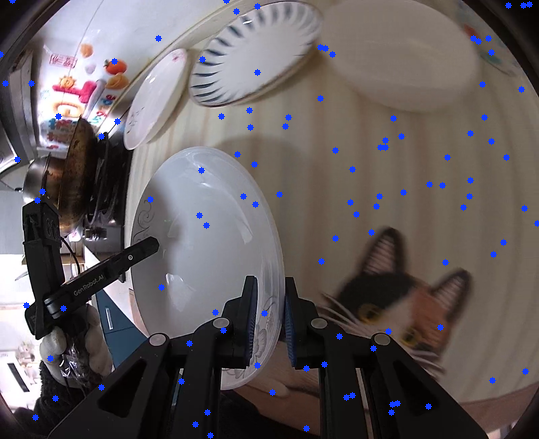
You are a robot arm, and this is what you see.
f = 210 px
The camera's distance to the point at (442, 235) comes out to 11 centimeters.
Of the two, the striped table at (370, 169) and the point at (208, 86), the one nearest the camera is the striped table at (370, 169).
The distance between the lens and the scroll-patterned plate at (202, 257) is 19 centimeters.
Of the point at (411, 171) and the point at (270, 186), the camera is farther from the point at (270, 186).
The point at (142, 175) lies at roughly 31 centimeters from the camera.
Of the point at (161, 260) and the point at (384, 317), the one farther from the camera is the point at (161, 260).
